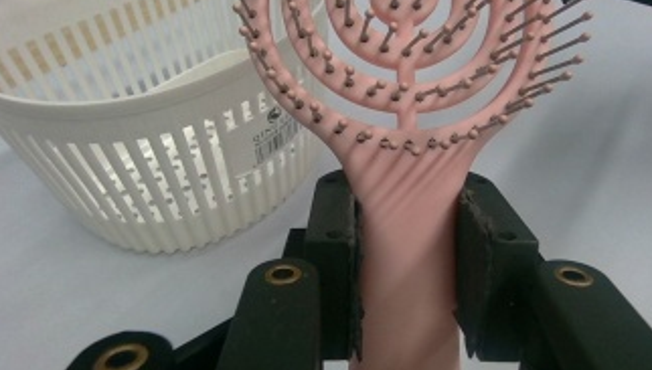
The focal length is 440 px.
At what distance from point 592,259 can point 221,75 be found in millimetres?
206

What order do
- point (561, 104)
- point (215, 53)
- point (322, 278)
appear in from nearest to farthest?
point (322, 278)
point (215, 53)
point (561, 104)

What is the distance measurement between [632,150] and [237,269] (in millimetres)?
264

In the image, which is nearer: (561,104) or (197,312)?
(197,312)

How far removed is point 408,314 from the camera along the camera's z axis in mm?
86

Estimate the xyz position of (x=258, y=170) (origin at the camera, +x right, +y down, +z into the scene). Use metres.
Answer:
(-0.031, -0.007, 0.207)

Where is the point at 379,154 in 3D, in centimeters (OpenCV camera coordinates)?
(1.0, -0.6, 8.2)

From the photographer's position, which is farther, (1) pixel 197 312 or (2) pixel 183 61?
(2) pixel 183 61

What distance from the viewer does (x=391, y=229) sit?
3.34 inches

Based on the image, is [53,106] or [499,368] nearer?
[53,106]

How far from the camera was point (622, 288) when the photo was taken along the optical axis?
0.213 m

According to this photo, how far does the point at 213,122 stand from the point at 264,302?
12.0cm

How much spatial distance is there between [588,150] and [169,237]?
262mm

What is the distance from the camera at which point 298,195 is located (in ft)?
0.839

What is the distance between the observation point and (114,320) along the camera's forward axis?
0.207m

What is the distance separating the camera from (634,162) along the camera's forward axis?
27.1 cm

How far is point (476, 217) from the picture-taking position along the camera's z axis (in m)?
0.079

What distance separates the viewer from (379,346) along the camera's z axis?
3.46 inches

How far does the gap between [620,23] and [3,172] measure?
1.648ft

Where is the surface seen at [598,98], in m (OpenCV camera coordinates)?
(0.207, -0.066, 0.316)

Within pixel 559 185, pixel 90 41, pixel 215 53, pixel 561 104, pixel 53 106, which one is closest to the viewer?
pixel 53 106

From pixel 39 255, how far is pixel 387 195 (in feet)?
0.708

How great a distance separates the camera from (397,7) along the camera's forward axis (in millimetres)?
78
